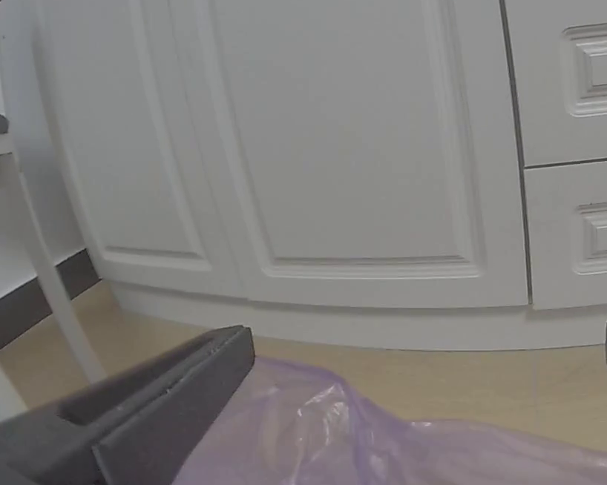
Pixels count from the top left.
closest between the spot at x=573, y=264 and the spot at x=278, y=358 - The spot at x=573, y=264.
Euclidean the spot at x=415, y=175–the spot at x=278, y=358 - 36.6 centimetres.
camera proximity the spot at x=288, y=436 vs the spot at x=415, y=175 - The spot at x=415, y=175.
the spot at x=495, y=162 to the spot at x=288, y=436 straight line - 40.2 centimetres.
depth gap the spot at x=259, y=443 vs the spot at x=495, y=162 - 13.0 centimetres.
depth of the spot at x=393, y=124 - 38.0 centimetres.
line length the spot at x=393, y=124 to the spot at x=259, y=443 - 40.9 centimetres.
